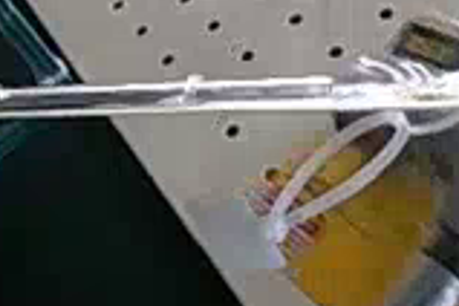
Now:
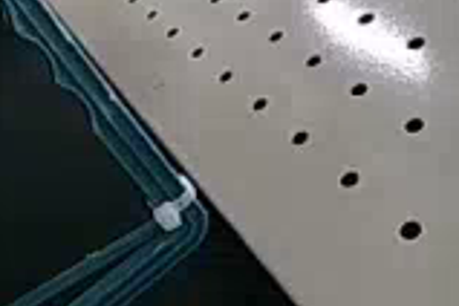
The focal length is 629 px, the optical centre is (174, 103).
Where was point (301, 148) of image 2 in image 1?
[141, 38]
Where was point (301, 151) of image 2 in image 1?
[141, 40]
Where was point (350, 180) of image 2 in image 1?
[168, 60]
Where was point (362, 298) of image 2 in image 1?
[163, 134]
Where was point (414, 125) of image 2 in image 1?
[213, 26]
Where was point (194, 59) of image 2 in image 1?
out of view
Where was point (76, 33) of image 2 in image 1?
out of view
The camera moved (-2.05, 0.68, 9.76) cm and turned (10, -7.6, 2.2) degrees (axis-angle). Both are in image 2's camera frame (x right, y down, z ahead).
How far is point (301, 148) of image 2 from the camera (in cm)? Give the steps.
Match in image 1: (141, 38)
Lens distortion: small
With the camera's turn undone = (141, 38) rotated by (-10, 7.6, -2.2) degrees = (224, 148)
Parallax in x = 224 − 301 = -77 px
Pixels from centre = 224 − 174 = 50 px
Depth = (focal length × move right − pixels from centre × move ahead) / parallax = (629 × (-2.05) − 50 × 9.76) / (-77) = (-1289.45 − 488) / (-77) = -1777.45 / (-77) = 23.1 cm
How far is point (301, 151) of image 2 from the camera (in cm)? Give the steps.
Match in image 1: (141, 40)
Lens distortion: small
With the camera's turn undone = (141, 40) rotated by (-10, 7.6, -2.2) degrees = (224, 150)
Parallax in x = 224 − 301 = -77 px
Pixels from centre = 224 − 174 = 50 px
Depth = (focal length × move right − pixels from centre × move ahead) / parallax = (629 × (-2.05) − 50 × 9.76) / (-77) = (-1289.45 − 488) / (-77) = -1777.45 / (-77) = 23.1 cm
